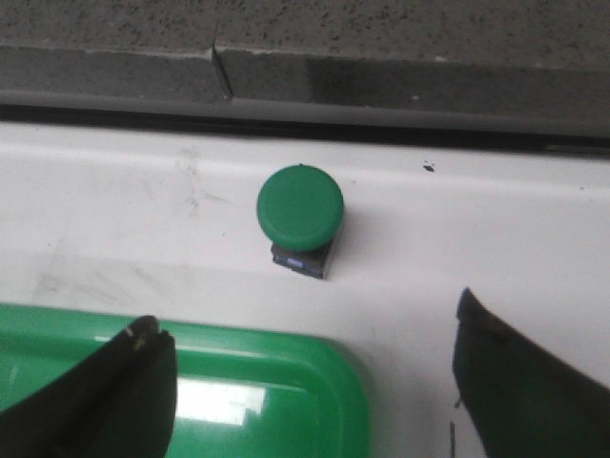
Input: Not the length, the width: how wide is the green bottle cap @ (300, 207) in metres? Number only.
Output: 0.037
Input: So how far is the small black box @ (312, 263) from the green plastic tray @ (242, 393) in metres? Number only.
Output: 0.078
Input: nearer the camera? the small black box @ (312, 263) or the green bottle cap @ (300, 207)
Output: green bottle cap
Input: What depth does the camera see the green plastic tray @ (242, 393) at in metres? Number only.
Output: 0.247
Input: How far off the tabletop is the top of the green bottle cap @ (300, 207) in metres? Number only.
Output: 0.071
